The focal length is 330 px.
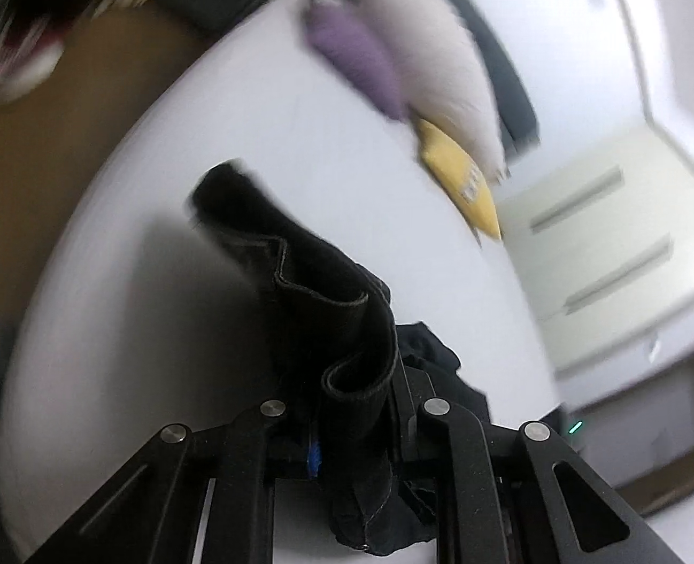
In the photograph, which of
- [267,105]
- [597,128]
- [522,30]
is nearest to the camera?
[267,105]

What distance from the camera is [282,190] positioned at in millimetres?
369

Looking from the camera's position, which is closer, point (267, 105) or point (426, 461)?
point (426, 461)

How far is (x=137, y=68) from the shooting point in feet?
2.76

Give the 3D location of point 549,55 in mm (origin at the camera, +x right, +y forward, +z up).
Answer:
(1448, 1570, 1589)

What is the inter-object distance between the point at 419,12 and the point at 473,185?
30.43 inches

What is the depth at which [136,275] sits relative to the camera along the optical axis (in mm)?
192

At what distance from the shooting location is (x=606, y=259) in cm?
213.7

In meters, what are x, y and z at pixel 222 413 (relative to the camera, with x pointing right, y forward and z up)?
(-0.086, 0.201, -0.091)

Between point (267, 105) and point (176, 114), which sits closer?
point (176, 114)

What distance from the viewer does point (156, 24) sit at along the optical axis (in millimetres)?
971

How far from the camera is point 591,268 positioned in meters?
2.23

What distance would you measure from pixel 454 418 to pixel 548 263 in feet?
9.76

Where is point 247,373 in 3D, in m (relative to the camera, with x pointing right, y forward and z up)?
(-0.075, 0.234, -0.070)

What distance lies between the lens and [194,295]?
226 millimetres

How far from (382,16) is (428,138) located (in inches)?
21.97

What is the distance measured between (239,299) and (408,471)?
0.22m

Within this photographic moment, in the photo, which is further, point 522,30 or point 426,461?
point 522,30

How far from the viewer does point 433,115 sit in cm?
120.9

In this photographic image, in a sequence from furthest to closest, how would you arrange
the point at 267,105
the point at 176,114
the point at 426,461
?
the point at 267,105 → the point at 176,114 → the point at 426,461

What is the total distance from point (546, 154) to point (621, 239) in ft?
3.31

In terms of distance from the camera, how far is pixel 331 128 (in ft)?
1.88

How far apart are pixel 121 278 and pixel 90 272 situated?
0.02 meters
